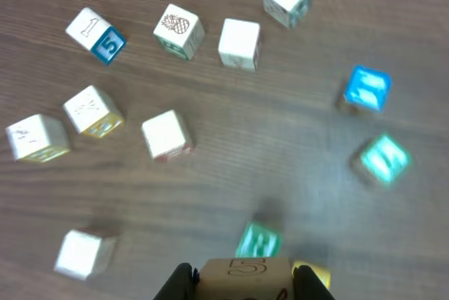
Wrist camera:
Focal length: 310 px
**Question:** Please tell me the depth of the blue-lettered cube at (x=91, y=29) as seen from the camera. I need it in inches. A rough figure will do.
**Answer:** 10in from the camera.

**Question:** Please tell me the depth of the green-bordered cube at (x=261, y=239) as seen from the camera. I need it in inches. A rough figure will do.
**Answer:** 9in from the camera.

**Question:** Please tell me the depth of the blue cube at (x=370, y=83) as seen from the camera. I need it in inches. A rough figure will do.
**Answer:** 10in from the camera.

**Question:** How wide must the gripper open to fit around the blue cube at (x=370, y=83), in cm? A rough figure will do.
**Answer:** Somewhere near 3cm.

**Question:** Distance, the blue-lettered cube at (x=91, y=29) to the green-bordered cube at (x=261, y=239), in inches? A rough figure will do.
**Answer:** That's roughly 9in.

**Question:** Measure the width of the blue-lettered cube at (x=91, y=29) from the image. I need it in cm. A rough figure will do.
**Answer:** Approximately 3cm.

